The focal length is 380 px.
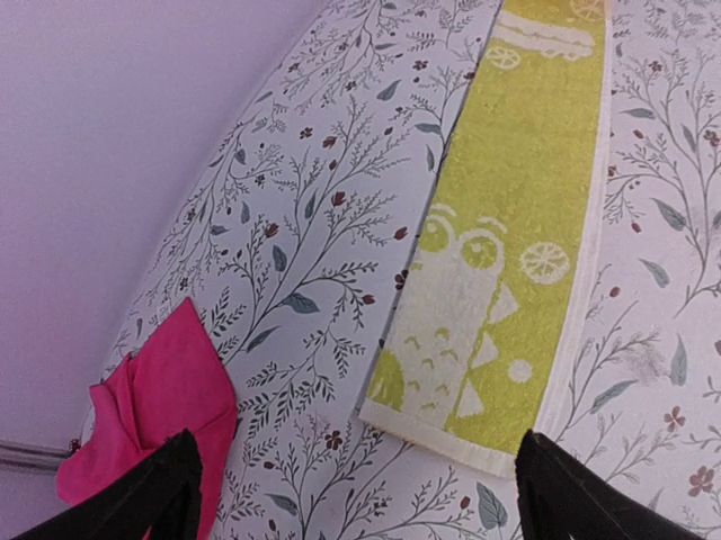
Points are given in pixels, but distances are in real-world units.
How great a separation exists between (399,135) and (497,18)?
0.190 metres

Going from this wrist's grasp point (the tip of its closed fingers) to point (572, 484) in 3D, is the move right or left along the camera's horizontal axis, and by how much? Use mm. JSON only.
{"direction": "right", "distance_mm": 45}

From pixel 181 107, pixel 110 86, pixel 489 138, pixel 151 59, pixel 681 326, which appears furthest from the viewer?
pixel 181 107

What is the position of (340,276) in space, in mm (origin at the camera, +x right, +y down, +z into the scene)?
(-13, 9, 308)

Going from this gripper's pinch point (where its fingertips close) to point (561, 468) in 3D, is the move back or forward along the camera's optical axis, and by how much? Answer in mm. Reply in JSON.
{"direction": "back", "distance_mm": 24}

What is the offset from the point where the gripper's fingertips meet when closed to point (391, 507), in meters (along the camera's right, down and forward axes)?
(0.022, 0.110, 0.126)

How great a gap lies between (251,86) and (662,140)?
499mm

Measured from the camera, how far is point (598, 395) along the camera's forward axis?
19.1 cm

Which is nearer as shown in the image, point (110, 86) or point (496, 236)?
point (496, 236)

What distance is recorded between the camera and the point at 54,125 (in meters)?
0.310

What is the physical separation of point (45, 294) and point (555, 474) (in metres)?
0.508

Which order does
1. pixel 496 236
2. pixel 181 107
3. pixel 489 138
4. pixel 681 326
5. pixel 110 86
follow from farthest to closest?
pixel 181 107, pixel 110 86, pixel 489 138, pixel 496 236, pixel 681 326

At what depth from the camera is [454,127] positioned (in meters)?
0.312

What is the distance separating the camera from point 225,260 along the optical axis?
1.238ft

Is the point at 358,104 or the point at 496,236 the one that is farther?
the point at 358,104

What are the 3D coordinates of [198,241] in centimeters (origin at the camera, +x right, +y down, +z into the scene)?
(-18.0, -2.7, 41.2)

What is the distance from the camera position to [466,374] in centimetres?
23.5

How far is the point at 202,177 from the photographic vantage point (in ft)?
1.513

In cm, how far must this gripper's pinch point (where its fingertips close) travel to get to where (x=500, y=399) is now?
15.6

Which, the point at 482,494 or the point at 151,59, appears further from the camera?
the point at 151,59

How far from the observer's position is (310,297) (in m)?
0.312

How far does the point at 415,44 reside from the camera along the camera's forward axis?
1.242 ft

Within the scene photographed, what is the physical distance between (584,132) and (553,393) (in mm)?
192

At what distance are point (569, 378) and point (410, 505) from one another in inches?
5.11

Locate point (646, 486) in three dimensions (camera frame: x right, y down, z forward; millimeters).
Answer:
(169, 130, 155)

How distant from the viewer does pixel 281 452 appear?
0.271 metres

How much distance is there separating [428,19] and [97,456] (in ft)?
2.028
